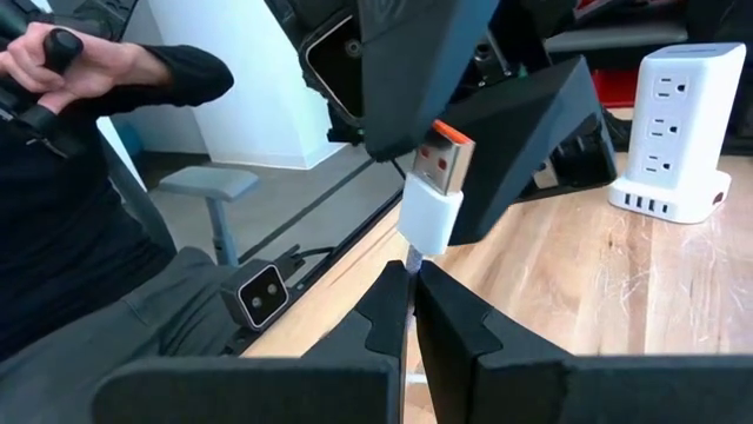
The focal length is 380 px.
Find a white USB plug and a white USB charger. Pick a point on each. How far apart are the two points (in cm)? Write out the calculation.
White USB plug: pixel (432, 192), depth ≈ 8.3 cm
White USB charger: pixel (671, 187), depth ≈ 35.3 cm
Gap across the image ≈ 26.3 cm
Depth gap = 35.3 - 8.3 = 27.0 cm
Straight-line distance = sqrt(gap across the image^2 + depth gap^2) = sqrt(26.3^2 + 27.0^2) = 37.7 cm
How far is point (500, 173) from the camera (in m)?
0.099
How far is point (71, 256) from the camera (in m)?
0.535
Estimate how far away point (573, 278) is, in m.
0.322
